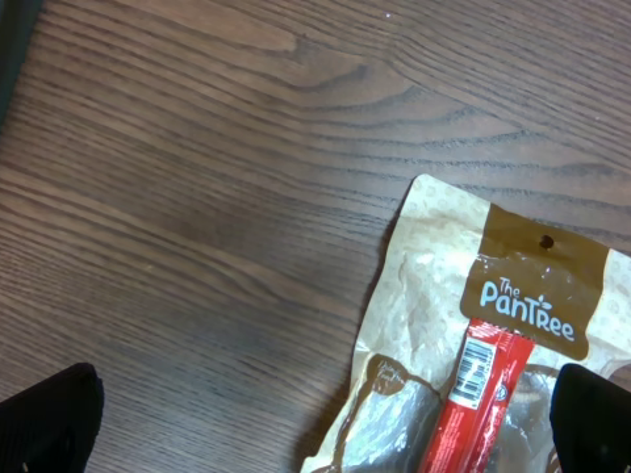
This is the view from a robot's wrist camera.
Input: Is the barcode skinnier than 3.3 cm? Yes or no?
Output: yes
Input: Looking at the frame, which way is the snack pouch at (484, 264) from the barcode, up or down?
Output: up
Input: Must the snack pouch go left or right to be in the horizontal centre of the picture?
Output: left
